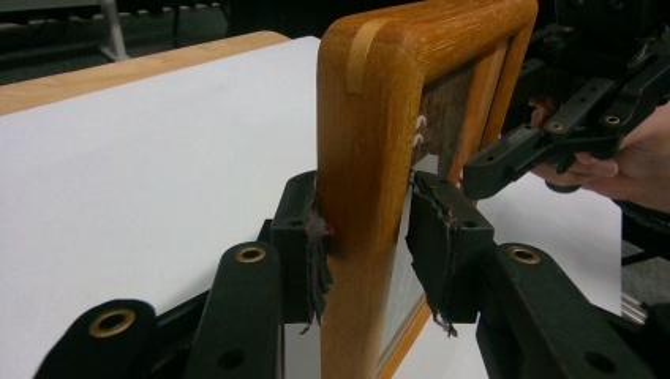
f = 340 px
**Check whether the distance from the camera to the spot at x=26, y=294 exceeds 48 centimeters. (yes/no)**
no

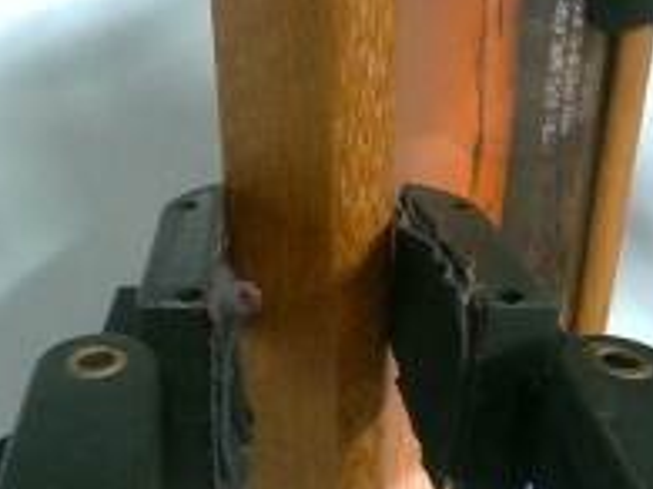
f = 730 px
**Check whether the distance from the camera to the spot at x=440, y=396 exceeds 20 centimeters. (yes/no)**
no

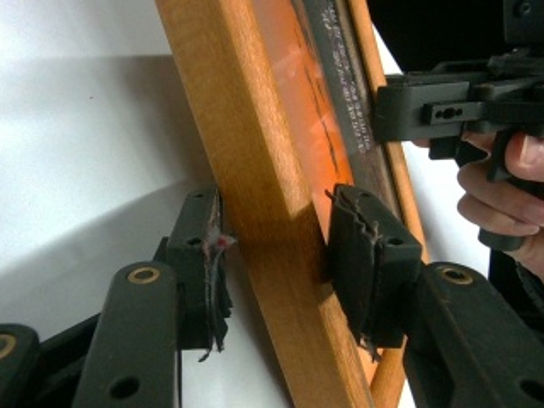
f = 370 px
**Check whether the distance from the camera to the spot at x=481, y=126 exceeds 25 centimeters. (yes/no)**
no

